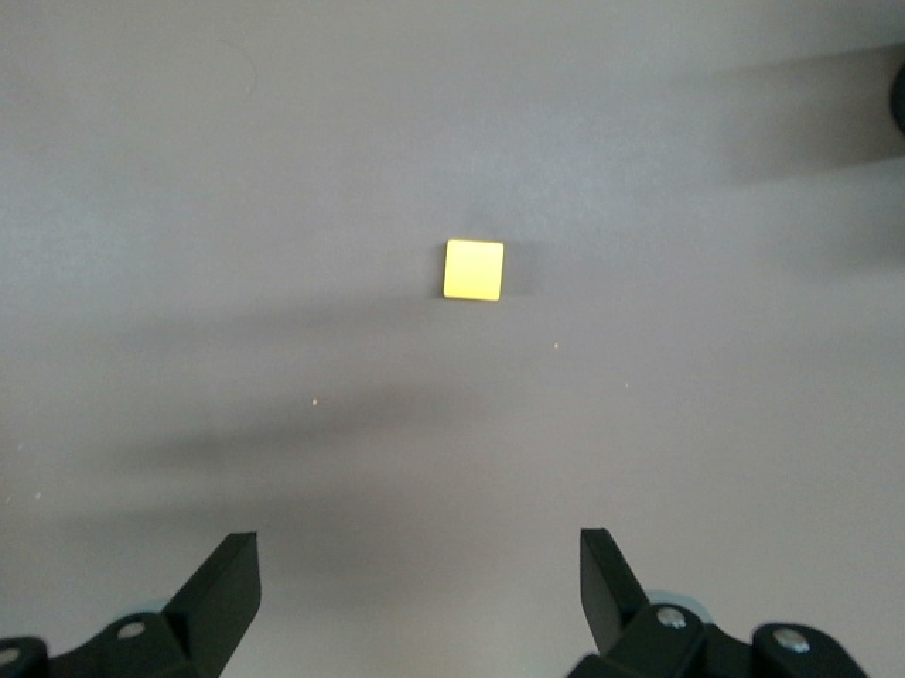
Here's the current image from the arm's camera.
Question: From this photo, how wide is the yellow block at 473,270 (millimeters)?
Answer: Roughly 53 mm.

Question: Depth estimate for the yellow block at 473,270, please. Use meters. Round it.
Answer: 0.48 m, roughly.

